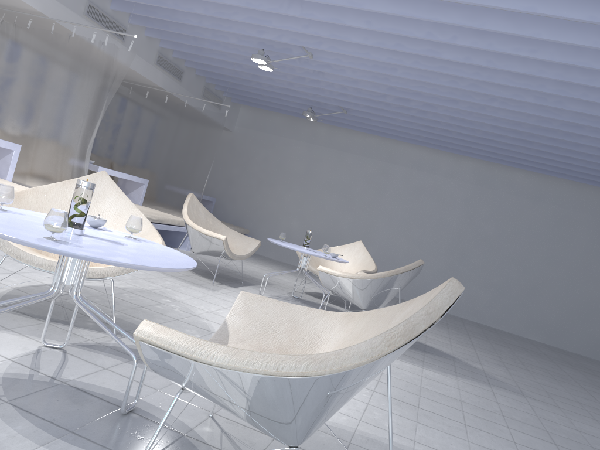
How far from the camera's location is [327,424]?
219 cm

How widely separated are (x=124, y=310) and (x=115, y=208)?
60cm

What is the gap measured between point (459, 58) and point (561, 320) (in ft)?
17.4

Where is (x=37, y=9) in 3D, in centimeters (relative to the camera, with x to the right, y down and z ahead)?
(-244, -200, 483)

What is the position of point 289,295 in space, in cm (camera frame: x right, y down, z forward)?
(-11, 74, 545)

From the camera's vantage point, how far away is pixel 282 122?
30.5 feet

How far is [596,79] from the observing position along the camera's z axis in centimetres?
411

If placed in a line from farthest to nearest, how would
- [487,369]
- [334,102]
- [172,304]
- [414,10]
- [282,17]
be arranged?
[334,102] > [282,17] > [487,369] > [414,10] > [172,304]

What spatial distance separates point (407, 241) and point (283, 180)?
240 cm

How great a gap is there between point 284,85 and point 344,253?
8.09 ft

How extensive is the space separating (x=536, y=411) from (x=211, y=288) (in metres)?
2.69

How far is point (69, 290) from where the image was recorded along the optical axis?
74.1 inches

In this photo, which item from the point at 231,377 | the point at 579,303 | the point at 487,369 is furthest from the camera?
the point at 579,303

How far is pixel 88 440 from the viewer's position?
1531 millimetres

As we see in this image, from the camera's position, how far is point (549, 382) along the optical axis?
185 inches

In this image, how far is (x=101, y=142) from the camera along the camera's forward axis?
7.24 metres

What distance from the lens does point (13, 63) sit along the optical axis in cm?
499

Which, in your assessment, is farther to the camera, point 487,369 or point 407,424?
point 487,369

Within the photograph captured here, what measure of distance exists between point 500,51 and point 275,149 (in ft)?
18.7

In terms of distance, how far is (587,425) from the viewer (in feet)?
11.4

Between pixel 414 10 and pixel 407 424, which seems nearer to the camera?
pixel 407 424

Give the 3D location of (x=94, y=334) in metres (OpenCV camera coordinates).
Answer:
(-0.98, 0.52, 2.48)
